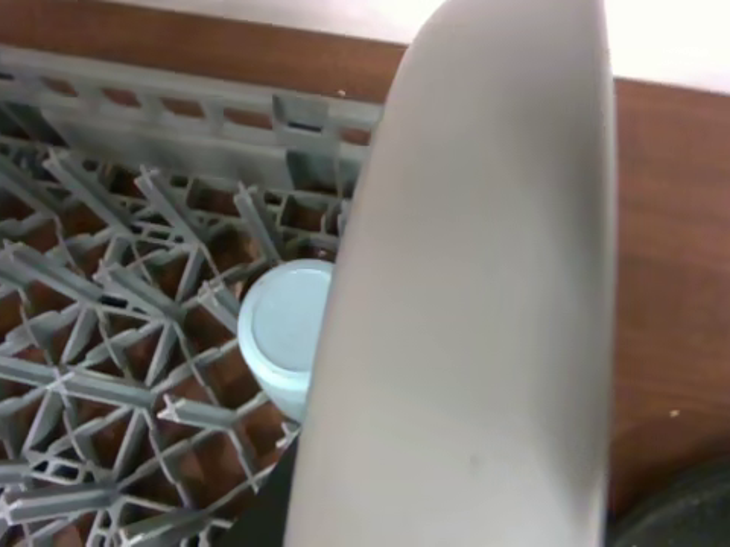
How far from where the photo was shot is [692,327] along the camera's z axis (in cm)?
31.3

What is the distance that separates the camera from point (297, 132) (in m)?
0.279

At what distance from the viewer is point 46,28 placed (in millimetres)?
420

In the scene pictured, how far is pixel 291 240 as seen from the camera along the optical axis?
1.082ft

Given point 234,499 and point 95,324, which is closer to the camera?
point 234,499

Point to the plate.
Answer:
[476, 306]

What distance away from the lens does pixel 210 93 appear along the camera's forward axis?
0.266 meters

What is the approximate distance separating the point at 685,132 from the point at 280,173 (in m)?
0.302

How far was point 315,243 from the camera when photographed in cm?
32.8

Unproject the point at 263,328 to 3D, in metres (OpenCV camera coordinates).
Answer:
(-0.042, 0.023, 0.205)

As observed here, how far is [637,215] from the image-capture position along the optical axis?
343 mm

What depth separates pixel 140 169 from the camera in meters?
0.343

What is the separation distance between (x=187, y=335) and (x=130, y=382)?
42mm

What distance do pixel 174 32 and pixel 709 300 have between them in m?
0.454

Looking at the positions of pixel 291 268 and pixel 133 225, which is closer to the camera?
pixel 291 268

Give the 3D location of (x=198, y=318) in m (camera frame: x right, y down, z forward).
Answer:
(-0.105, 0.028, 0.313)

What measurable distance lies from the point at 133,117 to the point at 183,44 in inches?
5.43

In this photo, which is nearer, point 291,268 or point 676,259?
point 291,268
